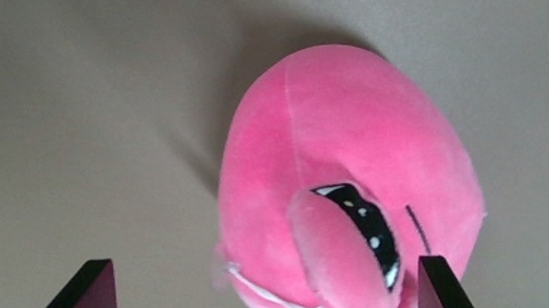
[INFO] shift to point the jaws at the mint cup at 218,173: no mint cup visible
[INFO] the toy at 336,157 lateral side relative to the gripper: right
